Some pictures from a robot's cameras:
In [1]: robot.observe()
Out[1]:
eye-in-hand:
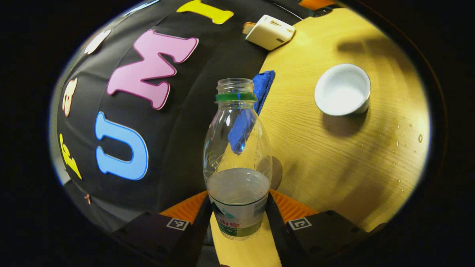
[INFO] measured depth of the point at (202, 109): 500 millimetres
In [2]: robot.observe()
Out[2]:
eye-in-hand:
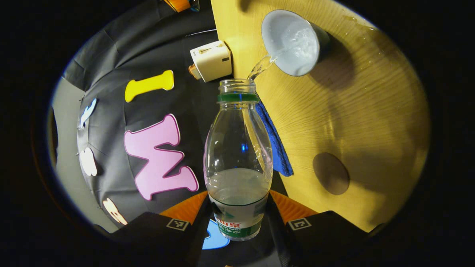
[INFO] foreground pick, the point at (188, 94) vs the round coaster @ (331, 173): the round coaster @ (331, 173)
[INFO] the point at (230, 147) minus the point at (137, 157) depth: -352 millimetres
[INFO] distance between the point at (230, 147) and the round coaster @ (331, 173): 159 millimetres
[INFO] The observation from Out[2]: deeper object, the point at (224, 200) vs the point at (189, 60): the point at (189, 60)
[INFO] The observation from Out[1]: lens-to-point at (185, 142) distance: 514 millimetres
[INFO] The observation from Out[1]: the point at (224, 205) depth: 89 millimetres
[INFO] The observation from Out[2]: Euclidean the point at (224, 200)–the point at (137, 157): 568 millimetres
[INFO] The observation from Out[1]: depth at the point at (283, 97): 280 millimetres
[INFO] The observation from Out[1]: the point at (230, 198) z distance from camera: 88 millimetres
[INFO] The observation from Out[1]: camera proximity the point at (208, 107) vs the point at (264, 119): the point at (264, 119)
